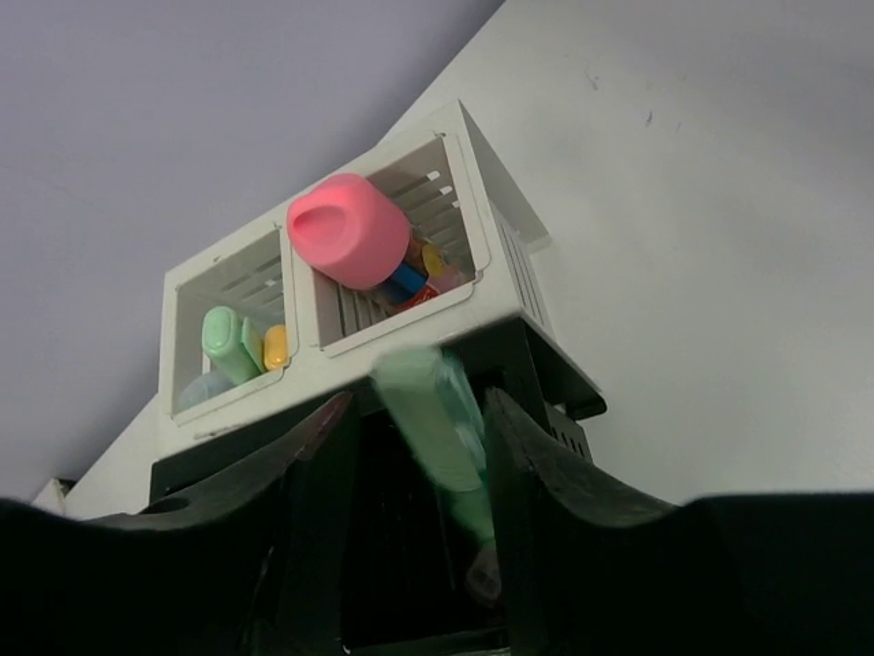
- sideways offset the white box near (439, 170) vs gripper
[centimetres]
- Right by 0.6cm.
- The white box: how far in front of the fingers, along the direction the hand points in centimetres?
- 13.0cm.
